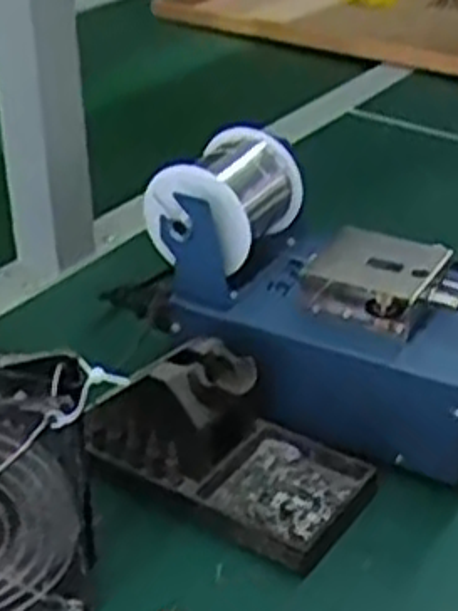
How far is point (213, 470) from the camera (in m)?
0.491
